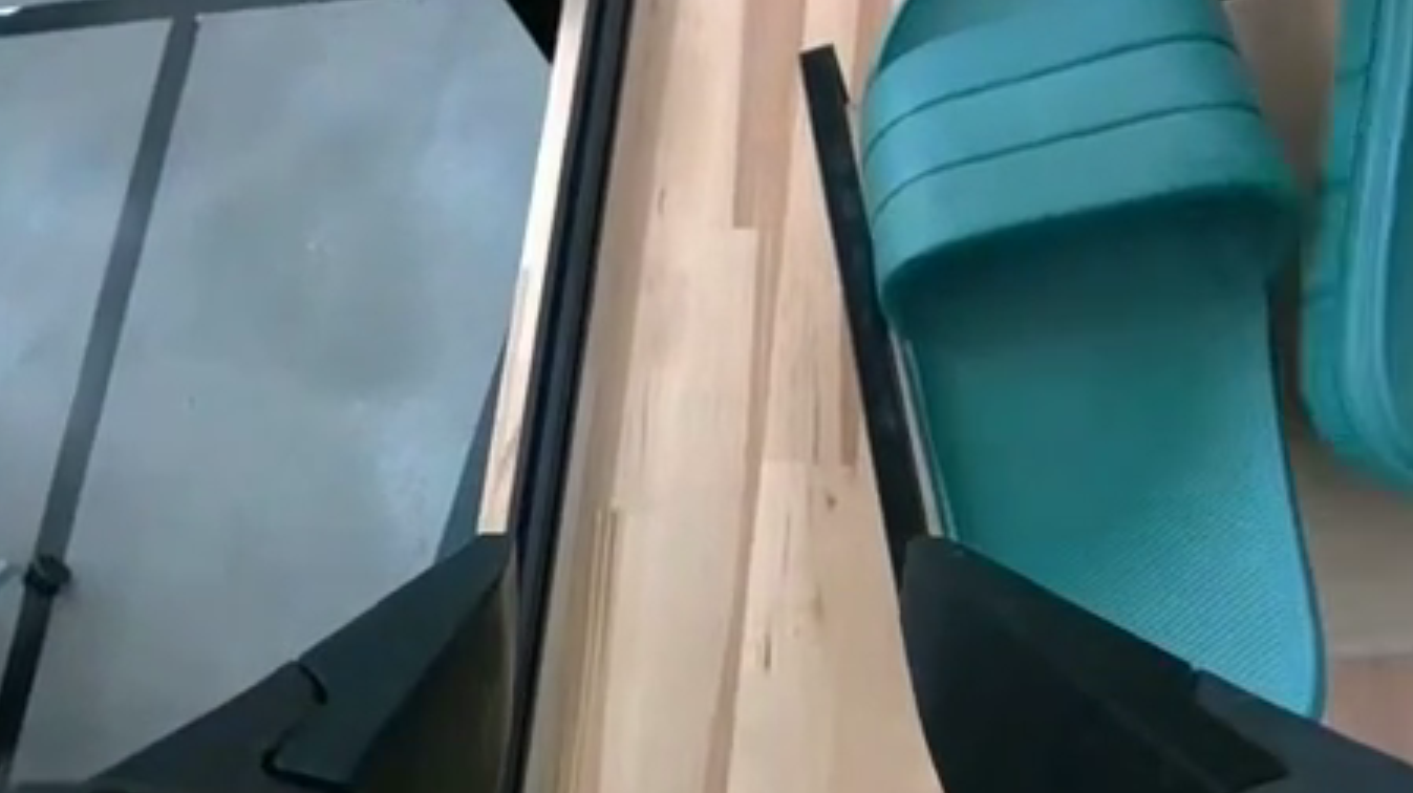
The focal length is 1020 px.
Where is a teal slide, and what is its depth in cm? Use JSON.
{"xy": [1080, 187], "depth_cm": 24.8}
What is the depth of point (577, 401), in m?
0.520
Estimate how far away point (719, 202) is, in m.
0.521
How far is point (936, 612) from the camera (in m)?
0.092
